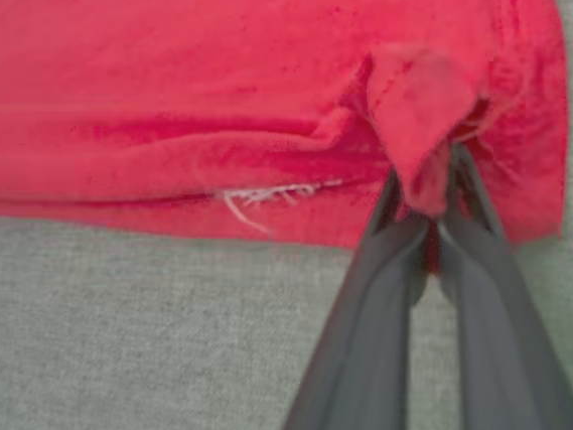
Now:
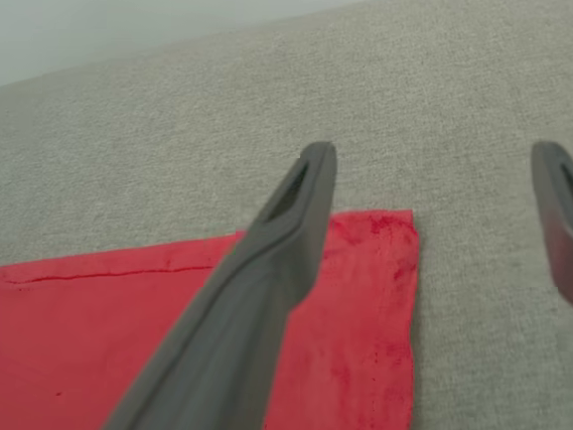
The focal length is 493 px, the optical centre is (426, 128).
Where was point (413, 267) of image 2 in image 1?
out of view
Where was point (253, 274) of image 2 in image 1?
on the gripper
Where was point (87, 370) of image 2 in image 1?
out of view
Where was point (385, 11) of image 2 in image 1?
out of view
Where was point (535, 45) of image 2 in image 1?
out of view
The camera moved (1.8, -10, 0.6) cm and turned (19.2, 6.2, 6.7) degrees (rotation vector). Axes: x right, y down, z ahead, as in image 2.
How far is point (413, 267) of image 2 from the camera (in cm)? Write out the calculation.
Same point in image 1: out of view, so can't triangulate
Depth by eye ≈ 18.8 cm
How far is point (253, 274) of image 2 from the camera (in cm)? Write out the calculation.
Same point in image 1: it moves with the camera, so can't triangulate
Depth by eye ≈ 7.4 cm
